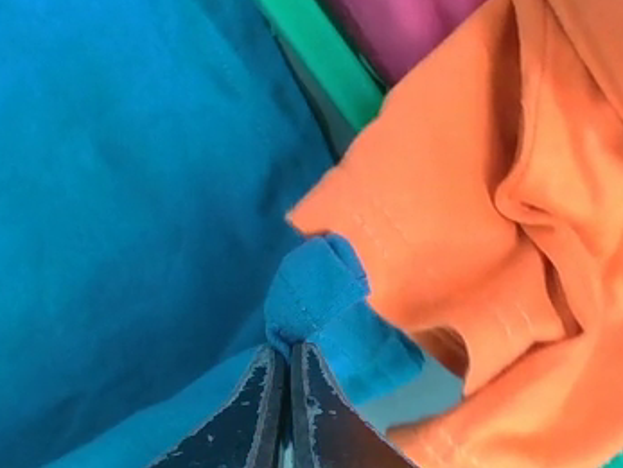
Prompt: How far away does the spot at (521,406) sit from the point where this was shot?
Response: 16.3 cm or so.

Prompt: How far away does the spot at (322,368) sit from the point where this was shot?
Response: 12.5 cm or so.

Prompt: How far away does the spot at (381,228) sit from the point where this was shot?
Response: 15.4 cm or so.

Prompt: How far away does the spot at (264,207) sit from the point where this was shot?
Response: 24.9 cm or so.

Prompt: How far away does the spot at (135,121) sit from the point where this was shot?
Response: 24.5 cm or so.

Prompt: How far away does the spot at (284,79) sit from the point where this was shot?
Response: 24.6 cm or so.

